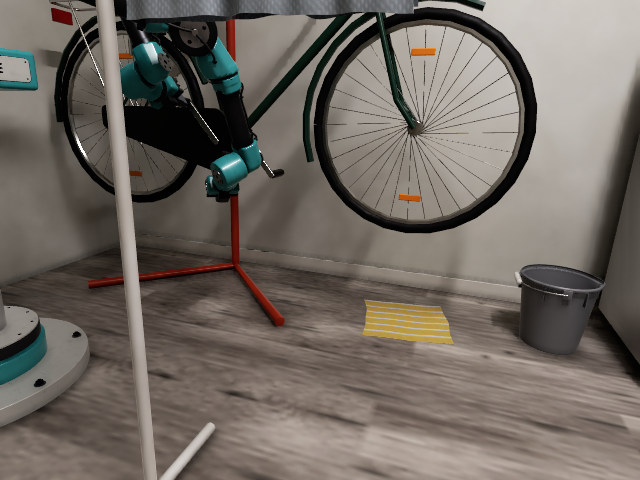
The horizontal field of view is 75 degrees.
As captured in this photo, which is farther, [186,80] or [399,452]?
[186,80]

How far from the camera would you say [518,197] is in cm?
165.0

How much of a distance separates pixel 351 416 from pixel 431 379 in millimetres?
294

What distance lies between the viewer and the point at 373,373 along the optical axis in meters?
1.221

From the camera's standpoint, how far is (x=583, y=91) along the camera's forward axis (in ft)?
4.906

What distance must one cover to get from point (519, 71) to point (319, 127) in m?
0.608

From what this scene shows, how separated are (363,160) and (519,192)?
2.090 feet

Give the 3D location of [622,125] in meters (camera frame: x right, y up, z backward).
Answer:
(1.071, 0.406, -1.484)

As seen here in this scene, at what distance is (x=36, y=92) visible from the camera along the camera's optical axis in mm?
1761

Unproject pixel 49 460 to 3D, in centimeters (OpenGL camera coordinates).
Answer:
(-56.7, -46.2, -87.8)

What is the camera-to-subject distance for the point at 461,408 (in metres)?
1.084

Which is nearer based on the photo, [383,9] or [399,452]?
[383,9]

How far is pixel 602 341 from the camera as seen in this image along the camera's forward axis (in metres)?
1.453

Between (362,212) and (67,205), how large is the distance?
1.440m

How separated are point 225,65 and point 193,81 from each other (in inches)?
20.64

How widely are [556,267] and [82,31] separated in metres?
1.908

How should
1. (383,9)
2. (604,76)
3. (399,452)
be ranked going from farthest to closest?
(604,76) > (399,452) > (383,9)

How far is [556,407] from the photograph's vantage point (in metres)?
1.101

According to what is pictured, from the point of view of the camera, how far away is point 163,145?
1517 millimetres

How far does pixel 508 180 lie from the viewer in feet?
4.091

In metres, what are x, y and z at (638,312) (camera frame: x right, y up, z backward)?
(0.983, -0.224, -1.294)

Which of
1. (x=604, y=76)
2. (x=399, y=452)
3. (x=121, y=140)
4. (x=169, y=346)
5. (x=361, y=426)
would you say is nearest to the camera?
(x=121, y=140)

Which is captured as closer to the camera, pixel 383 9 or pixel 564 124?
pixel 383 9
